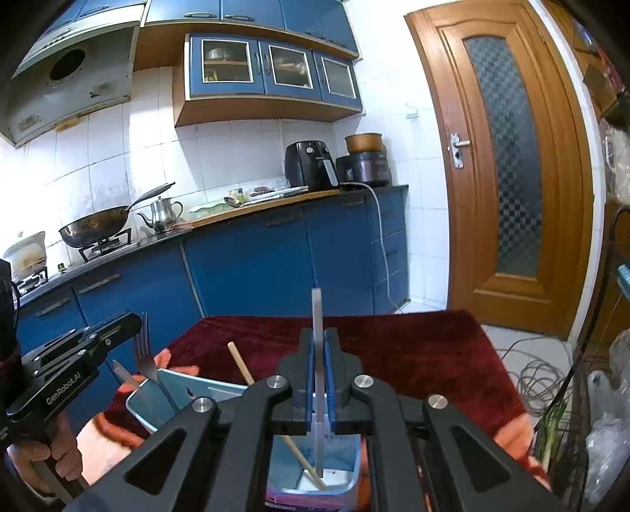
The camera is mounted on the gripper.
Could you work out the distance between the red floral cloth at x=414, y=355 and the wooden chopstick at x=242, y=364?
24.4 cm
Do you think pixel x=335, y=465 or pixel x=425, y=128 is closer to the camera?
Pixel x=335, y=465
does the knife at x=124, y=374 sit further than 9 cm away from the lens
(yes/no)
Yes
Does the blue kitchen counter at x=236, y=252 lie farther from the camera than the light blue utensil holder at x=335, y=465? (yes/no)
Yes
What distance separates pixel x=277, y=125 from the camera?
127.1 cm
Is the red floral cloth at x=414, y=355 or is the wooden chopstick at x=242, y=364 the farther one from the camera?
The red floral cloth
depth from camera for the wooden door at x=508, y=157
77.1 cm
